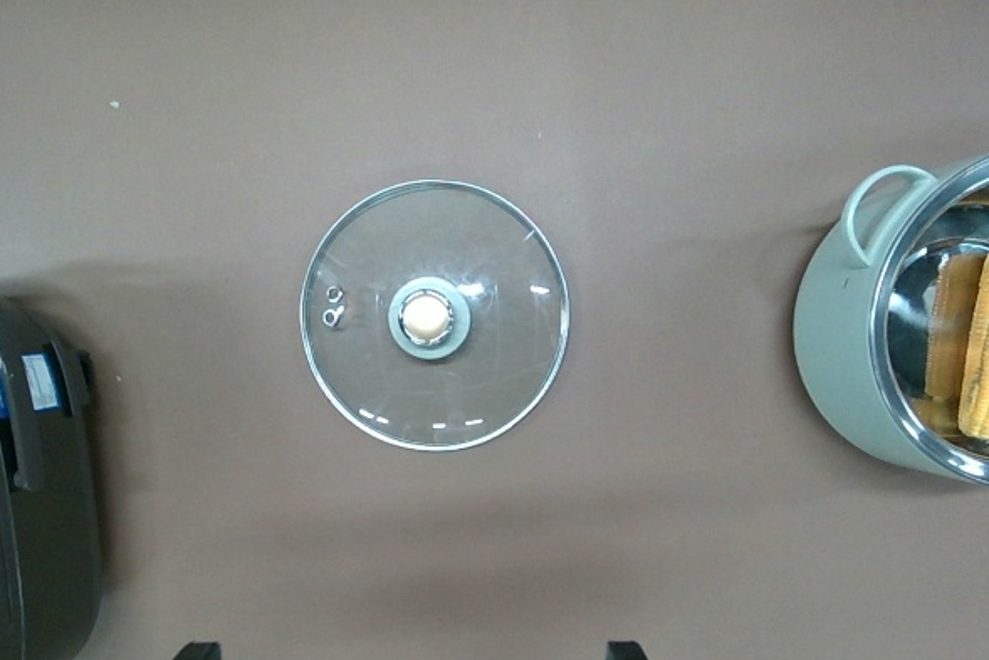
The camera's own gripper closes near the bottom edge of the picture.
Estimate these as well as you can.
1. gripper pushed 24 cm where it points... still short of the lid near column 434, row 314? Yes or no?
Yes
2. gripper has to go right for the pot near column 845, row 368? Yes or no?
Yes
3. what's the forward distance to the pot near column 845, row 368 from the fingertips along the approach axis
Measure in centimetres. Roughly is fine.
Still 33 cm.
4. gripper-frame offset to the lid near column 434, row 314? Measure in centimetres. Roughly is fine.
Shift 1 cm left, 11 cm up and 37 cm forward.
